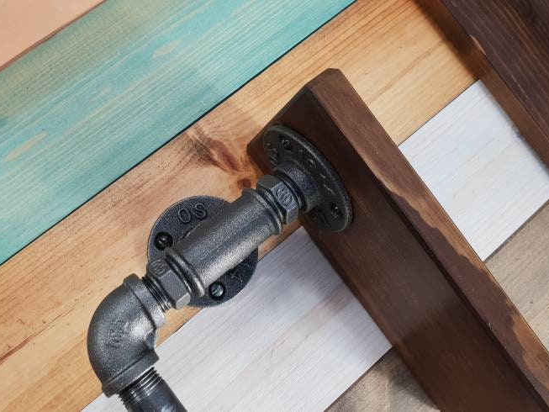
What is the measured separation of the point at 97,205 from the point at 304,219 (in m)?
0.21

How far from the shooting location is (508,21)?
794mm

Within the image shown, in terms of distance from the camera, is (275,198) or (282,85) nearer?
(275,198)

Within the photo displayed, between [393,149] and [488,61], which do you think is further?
[488,61]

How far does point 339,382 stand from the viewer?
2.35ft

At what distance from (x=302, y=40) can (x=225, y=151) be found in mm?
157

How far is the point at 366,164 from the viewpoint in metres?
0.57

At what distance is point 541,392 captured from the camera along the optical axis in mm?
548

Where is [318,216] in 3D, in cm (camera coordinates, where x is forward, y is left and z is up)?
(68, -4, -1)

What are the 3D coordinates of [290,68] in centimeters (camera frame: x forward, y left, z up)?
(77, -2, 15)

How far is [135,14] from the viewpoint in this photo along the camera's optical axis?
0.75 m

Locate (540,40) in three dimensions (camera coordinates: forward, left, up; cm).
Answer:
(80, -29, 18)

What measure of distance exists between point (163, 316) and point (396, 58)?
15.6 inches

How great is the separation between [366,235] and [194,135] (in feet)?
0.71

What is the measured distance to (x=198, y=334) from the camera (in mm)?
697

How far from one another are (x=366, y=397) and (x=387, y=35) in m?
0.40

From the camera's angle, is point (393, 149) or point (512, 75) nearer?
point (393, 149)

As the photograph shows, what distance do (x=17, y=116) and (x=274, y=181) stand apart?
288mm

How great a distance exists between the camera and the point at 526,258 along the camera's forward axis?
0.78 metres

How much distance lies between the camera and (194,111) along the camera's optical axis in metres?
0.74

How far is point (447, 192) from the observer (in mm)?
775
